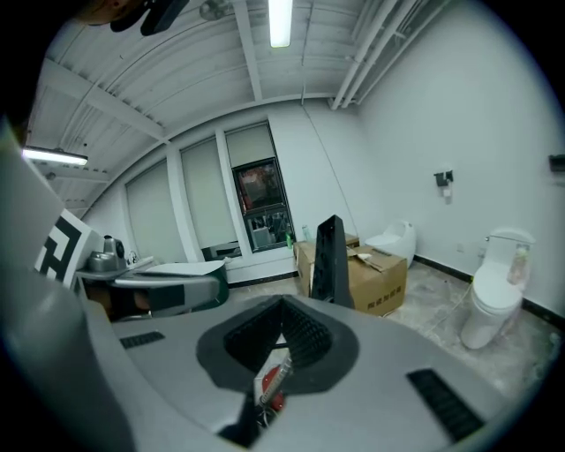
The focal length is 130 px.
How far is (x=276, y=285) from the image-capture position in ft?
5.954

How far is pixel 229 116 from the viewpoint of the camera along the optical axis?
1697mm

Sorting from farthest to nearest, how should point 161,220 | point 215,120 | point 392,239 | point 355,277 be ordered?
1. point 161,220
2. point 215,120
3. point 392,239
4. point 355,277

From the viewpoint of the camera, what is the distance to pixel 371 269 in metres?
0.799

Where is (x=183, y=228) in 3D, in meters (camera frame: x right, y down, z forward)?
(-1.630, 0.018, 1.860)

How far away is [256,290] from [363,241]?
1.734 m

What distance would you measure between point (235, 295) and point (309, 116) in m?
2.927

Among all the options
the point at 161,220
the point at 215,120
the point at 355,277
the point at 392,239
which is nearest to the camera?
the point at 355,277

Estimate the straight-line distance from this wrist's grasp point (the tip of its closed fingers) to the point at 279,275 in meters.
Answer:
1.958

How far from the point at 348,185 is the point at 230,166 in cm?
183.0

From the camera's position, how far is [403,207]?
1405 mm

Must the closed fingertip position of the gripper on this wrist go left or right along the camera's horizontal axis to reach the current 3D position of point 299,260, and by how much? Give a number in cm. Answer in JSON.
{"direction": "right", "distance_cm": 14.7}

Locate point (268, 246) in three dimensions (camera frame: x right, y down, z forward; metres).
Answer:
(-0.246, 0.323, 2.160)

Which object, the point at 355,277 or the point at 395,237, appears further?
the point at 395,237

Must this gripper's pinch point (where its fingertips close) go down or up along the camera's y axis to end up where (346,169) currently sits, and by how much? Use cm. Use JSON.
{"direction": "up", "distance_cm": 90.7}

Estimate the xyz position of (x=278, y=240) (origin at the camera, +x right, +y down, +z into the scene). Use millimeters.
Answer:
(-86, 220, 2153)

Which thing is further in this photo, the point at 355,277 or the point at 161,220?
the point at 161,220

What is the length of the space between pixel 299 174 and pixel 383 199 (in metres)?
1.332

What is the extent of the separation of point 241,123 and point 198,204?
4.926ft

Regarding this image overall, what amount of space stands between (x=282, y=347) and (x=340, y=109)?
3.175 meters

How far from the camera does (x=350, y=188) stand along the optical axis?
1785 millimetres

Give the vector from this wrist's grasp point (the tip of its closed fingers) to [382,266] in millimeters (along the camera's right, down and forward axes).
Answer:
(738, 236, 726)

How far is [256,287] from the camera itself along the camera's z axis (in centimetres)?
184.5

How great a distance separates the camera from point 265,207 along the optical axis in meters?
2.105

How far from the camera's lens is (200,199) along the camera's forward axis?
1.956 metres

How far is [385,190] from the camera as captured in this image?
164.9 centimetres

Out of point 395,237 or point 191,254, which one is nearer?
point 395,237
